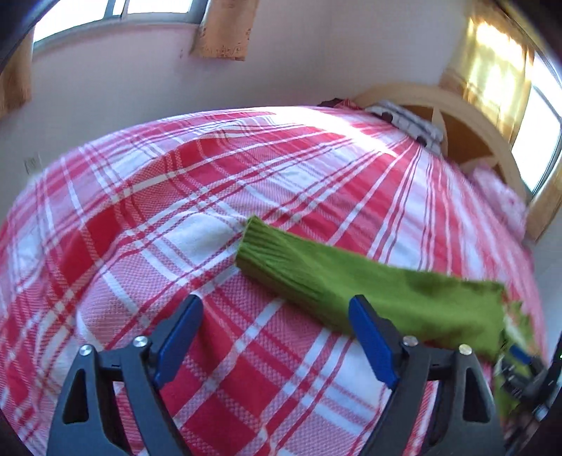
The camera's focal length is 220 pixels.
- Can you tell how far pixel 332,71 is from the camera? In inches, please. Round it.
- about 54 in
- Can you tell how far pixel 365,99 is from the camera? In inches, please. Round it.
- about 53 in
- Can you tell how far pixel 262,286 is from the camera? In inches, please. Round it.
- about 6 in
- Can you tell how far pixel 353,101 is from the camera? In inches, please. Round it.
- about 56 in
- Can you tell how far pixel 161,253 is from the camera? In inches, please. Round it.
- about 6 in
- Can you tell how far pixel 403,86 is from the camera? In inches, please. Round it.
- about 44 in
